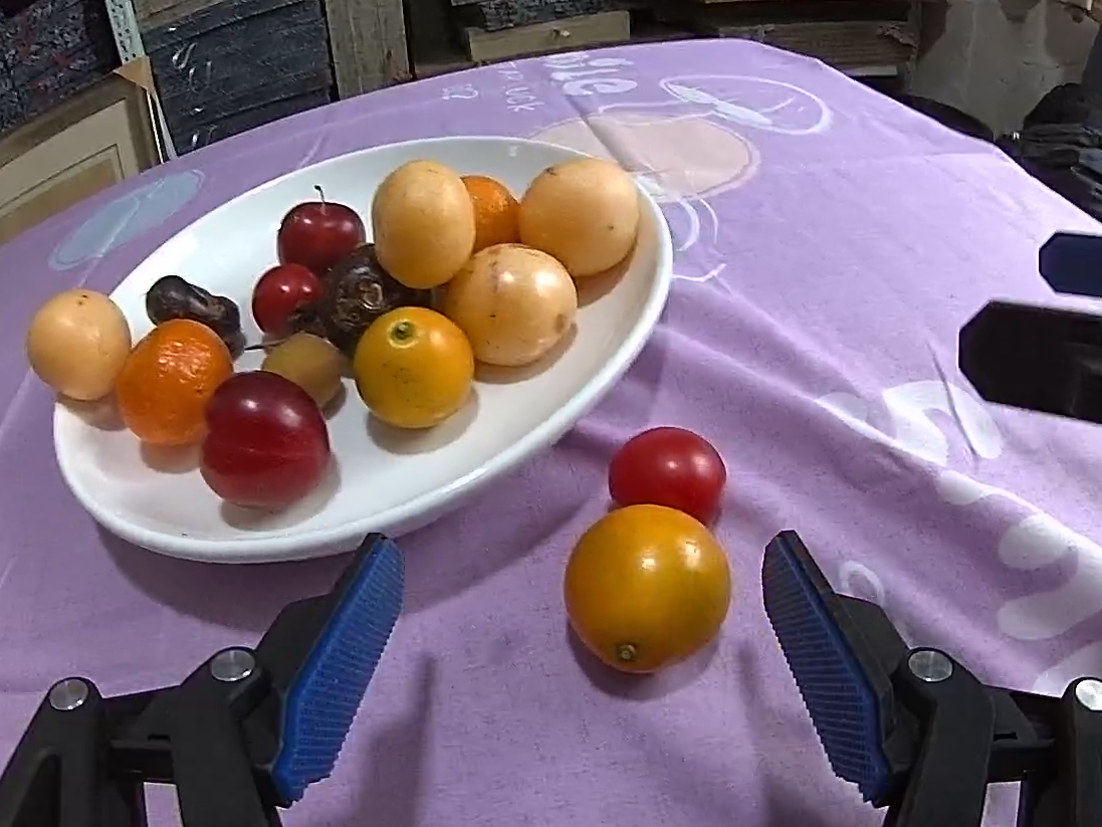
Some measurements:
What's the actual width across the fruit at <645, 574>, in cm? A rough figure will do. 4 cm
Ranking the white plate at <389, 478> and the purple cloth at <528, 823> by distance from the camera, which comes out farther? The white plate
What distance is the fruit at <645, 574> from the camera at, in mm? 124 mm
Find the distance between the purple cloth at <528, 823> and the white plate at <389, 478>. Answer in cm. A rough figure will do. 11 cm
